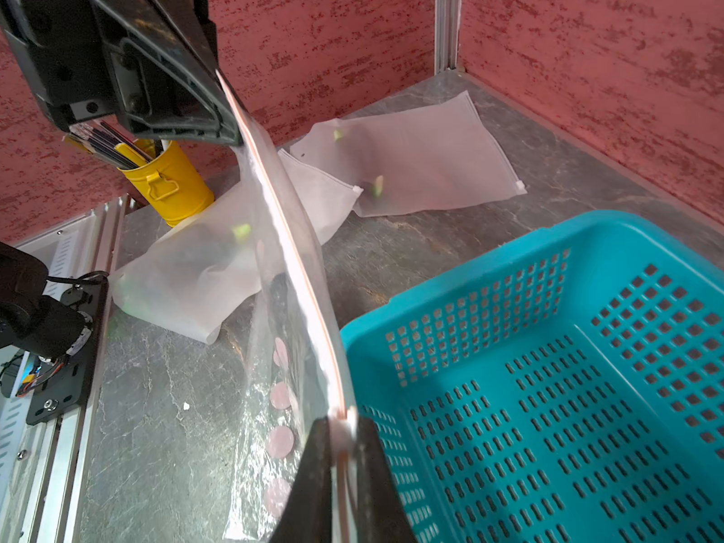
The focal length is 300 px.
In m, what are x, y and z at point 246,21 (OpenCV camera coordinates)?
(-0.194, -0.391, 0.492)

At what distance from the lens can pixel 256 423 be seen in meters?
0.309

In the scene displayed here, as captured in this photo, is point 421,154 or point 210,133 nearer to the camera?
point 210,133

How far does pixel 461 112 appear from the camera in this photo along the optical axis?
0.533 meters

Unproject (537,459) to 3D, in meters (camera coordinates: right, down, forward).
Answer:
(0.141, 0.142, 0.257)

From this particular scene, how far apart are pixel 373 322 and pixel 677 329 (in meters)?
0.219

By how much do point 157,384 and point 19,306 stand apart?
16.1 centimetres

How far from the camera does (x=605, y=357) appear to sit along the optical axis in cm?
28.9

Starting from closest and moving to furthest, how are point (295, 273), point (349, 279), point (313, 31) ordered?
point (295, 273)
point (349, 279)
point (313, 31)

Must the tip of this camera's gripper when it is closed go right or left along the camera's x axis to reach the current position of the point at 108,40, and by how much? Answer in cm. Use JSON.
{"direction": "left", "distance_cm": 11.7}

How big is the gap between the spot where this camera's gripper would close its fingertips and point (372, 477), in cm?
2.4

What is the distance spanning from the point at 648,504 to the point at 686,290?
145 mm

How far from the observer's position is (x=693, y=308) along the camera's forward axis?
0.224 m

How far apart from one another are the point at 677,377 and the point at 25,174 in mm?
911

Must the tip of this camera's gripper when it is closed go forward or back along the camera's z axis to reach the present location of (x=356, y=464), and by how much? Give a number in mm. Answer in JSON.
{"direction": "back", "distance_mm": 17}

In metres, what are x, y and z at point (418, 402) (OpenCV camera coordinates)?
(0.053, 0.116, 0.296)

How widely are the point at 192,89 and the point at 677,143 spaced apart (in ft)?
1.649

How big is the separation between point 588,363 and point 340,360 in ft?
0.952

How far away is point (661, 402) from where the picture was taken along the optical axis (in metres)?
0.256

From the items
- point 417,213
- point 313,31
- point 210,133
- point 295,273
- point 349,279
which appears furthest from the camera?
point 313,31

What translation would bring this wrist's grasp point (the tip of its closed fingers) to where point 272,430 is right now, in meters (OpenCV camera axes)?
(-0.085, 0.099, 0.207)

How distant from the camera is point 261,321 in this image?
1.221 feet

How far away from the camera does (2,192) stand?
1.678 ft

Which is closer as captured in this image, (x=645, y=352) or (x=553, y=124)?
(x=645, y=352)

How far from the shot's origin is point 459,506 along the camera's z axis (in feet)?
0.817

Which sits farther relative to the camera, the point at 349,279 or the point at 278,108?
the point at 278,108

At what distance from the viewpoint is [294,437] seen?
0.968 ft
